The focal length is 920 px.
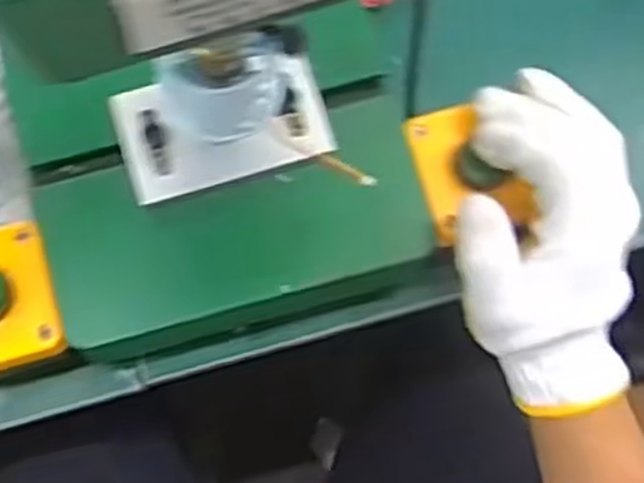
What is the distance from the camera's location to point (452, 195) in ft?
1.565

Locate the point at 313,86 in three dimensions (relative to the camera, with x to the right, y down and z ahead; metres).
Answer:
(-0.005, -0.077, 0.464)

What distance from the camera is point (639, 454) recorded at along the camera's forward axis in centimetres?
50.4

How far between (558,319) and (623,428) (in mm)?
88

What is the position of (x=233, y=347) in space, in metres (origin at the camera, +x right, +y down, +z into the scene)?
(-0.050, 0.059, 0.513)

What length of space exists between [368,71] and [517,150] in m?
0.092

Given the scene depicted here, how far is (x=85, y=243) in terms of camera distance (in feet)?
1.583

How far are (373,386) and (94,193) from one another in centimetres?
42.6

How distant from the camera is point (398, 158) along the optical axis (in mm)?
480

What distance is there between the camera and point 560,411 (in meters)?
0.496

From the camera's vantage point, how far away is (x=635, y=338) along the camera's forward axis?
51.02 inches

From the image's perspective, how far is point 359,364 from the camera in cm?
83.8

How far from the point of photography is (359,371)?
83.9cm

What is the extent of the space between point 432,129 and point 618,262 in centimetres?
12.1

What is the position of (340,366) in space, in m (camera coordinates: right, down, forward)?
(0.016, 0.113, 0.836)

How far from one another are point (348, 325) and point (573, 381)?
0.406 feet

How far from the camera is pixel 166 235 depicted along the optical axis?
48.6 cm

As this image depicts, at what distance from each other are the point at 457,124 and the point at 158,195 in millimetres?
157
